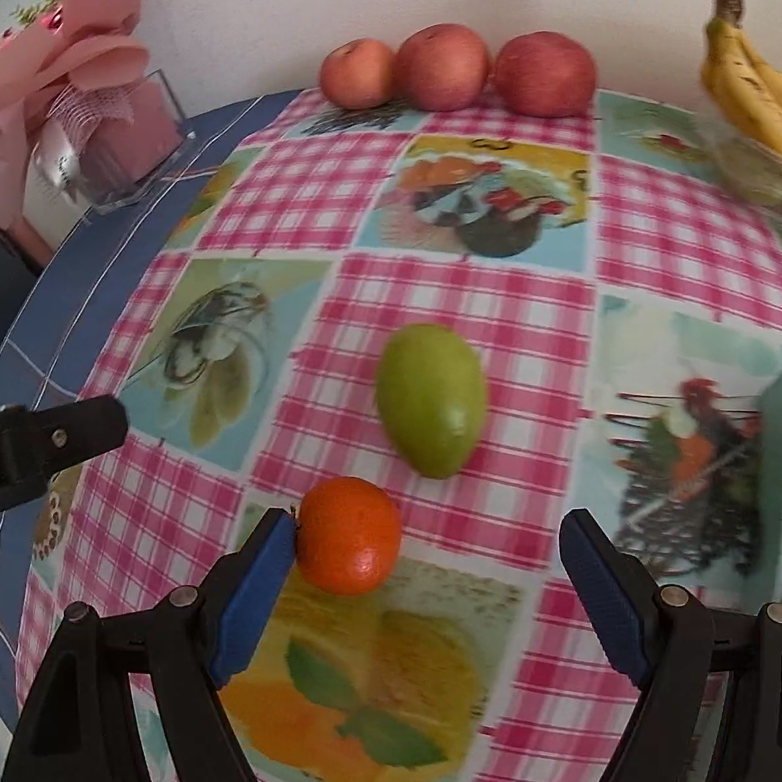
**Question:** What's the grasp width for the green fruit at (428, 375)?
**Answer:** Something like 1.4 inches.

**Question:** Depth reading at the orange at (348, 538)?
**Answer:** Approximately 4.5 inches.

